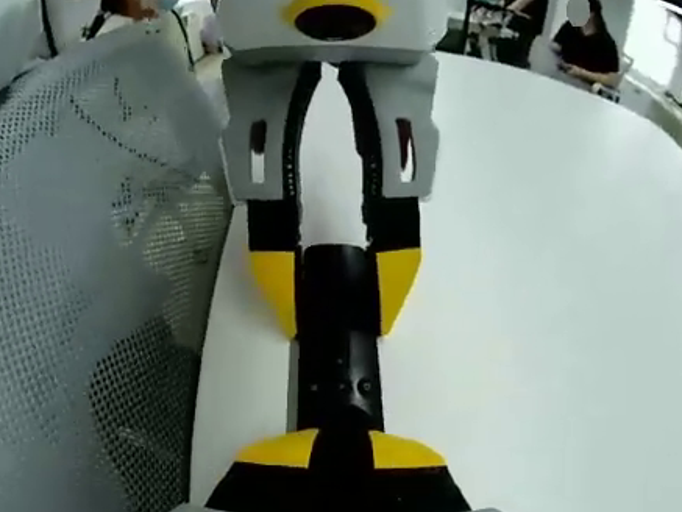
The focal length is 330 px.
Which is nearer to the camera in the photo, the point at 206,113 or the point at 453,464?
the point at 453,464

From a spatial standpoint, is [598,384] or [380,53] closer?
[380,53]

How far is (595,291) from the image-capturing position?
192mm

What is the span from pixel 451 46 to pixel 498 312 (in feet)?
6.633

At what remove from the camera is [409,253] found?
0.491 feet

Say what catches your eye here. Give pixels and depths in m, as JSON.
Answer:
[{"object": "remote", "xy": [339, 356], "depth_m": 0.150}]

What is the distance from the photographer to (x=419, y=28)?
3.45 inches

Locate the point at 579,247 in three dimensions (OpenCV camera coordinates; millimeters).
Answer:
(198, -9, 222)

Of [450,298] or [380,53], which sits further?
[450,298]

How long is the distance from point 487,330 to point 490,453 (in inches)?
2.79

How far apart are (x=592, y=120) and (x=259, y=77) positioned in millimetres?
640

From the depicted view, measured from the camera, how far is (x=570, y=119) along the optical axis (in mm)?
433

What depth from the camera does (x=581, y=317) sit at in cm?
17.7

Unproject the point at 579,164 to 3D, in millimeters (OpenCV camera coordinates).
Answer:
(295, -117, 320)

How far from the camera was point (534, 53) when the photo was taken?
141.5 centimetres

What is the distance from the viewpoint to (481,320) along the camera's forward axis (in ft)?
0.582

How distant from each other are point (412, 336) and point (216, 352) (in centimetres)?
10.6

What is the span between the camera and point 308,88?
0.450 feet
